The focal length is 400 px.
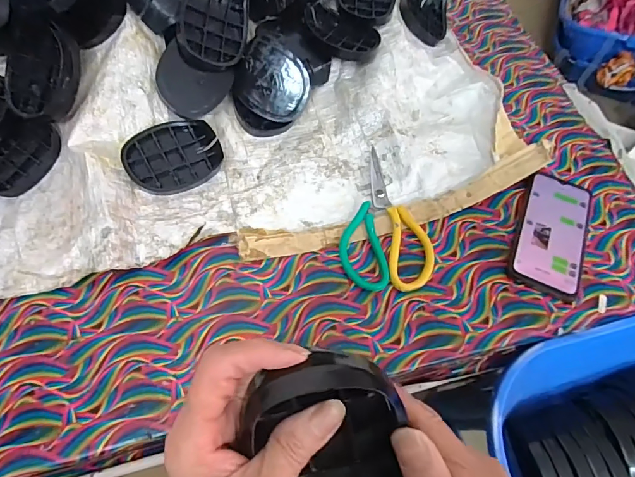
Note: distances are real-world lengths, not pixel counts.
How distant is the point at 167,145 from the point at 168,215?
0.09m

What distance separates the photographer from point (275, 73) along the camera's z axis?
50.4 centimetres

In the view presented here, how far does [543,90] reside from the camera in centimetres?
61.5

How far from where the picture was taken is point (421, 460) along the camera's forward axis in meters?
0.21

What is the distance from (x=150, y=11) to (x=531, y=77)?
0.56 metres

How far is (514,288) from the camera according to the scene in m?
0.46

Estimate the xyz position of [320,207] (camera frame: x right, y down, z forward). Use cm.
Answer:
(0.2, -3.8, 49.0)

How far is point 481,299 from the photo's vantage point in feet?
1.49

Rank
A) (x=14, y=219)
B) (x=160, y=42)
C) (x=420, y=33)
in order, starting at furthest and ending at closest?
(x=420, y=33), (x=160, y=42), (x=14, y=219)

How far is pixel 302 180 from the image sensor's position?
503 mm

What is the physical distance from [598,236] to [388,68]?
13.60 inches

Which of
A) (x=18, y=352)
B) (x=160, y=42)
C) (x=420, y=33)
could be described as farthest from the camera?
(x=420, y=33)

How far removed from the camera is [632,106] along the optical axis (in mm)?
1531

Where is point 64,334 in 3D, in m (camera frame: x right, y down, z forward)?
(-0.265, 0.100, 0.409)

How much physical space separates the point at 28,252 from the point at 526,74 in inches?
29.10

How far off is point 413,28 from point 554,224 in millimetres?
366

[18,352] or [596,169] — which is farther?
[596,169]

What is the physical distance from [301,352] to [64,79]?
0.47 m

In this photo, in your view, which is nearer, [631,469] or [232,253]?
[232,253]

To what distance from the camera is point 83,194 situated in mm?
460

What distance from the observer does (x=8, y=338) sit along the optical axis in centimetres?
40.4

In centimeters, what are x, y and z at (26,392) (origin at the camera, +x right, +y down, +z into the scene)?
(-28.3, 14.9, 38.1)

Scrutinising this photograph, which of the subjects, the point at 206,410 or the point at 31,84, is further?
the point at 31,84
